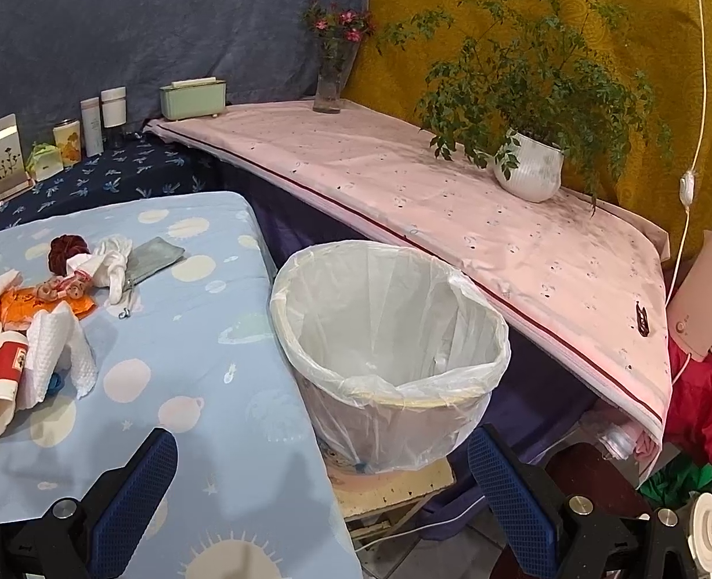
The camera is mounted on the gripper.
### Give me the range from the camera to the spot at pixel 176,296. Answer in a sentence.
That's 13.9 inches.

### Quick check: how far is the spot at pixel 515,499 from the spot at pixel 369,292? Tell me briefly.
~16.8 inches

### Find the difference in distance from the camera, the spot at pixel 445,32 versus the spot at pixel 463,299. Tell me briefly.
17.7 inches farther.

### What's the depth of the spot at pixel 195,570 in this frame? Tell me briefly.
Roughly 6.1 inches from the viewpoint.

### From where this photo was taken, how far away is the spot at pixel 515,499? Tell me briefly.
Depth: 2.9 inches.

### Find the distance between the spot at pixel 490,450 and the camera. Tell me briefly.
Around 3.6 inches.

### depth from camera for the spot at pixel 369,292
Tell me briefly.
Roughly 19.6 inches.

